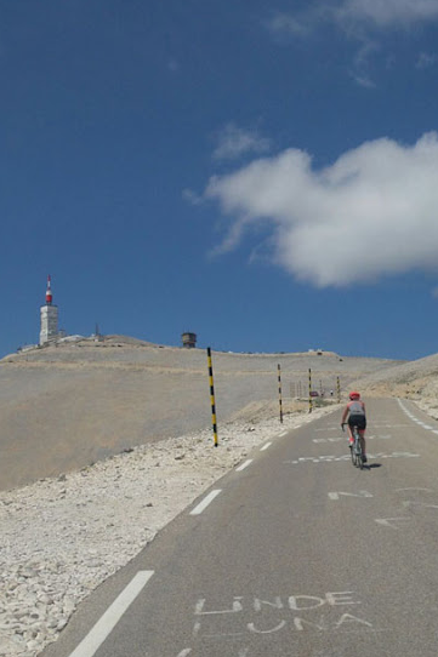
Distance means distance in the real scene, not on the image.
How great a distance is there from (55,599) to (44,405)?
52507 millimetres

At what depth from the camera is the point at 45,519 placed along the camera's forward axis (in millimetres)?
9659

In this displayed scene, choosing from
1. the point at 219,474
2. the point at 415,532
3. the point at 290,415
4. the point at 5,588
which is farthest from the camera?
the point at 290,415

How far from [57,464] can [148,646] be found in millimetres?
31413

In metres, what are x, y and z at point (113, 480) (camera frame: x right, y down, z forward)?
(-2.32, 3.36, 13.79)

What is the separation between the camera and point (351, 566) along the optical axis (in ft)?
19.6

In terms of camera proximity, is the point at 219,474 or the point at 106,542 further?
the point at 219,474

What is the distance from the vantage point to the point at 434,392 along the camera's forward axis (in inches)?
1865

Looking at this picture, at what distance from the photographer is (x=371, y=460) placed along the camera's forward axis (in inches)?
555

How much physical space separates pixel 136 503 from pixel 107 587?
4584 millimetres

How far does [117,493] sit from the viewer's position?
11743 millimetres

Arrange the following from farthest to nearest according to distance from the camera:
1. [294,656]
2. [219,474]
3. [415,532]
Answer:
[219,474] → [415,532] → [294,656]

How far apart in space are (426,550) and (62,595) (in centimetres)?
362

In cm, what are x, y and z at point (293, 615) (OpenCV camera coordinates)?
(58, 223, 486)

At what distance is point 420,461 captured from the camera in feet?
43.3

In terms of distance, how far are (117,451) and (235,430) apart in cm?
1152

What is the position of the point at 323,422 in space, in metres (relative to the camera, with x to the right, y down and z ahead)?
(4.49, 4.07, 27.03)

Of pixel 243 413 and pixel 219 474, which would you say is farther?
pixel 243 413

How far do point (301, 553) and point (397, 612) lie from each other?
73.3 inches

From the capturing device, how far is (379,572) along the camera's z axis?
5.76 m

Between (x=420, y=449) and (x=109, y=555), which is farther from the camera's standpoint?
(x=420, y=449)

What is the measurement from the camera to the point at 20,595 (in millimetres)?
5845

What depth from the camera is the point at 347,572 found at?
581cm
